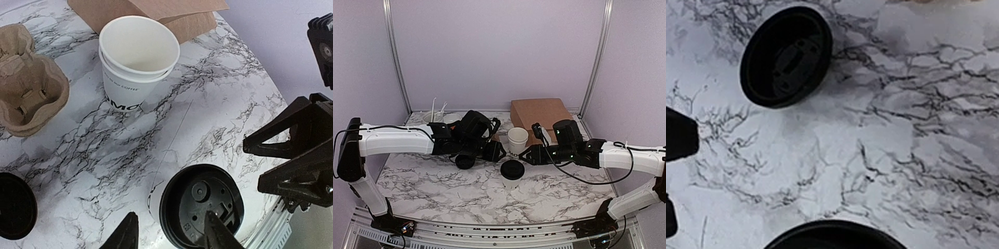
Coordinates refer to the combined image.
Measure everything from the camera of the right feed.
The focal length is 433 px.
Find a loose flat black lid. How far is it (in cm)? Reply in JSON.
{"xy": [786, 58], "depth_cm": 36.3}
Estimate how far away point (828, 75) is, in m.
0.34
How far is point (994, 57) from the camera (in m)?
0.26
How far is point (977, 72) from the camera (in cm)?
26.7
